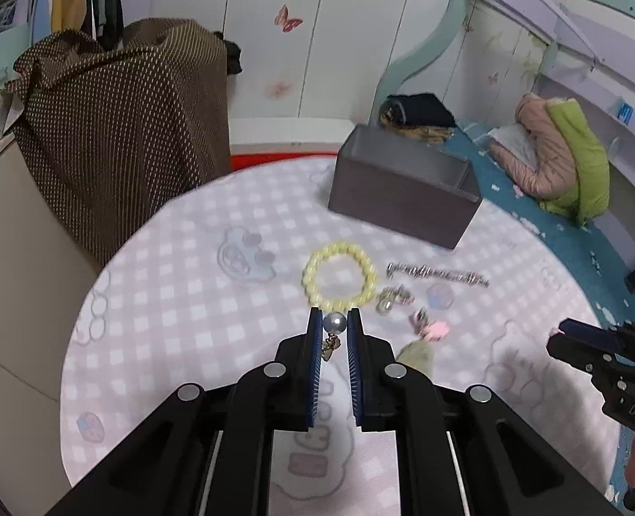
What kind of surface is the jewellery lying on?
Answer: It is lying on a round table with a pale checked covering printed with cartoon shapes.
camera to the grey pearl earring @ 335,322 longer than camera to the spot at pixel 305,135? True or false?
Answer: false
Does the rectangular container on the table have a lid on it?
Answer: No, its top is open.
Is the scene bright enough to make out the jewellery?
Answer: Yes, it's evenly lit
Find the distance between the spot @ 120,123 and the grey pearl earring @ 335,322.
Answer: Looks like 59.2 cm.
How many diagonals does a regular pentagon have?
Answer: A regular pentagon has five diagonals.
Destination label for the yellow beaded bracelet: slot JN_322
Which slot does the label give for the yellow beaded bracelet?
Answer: Slot JN_322
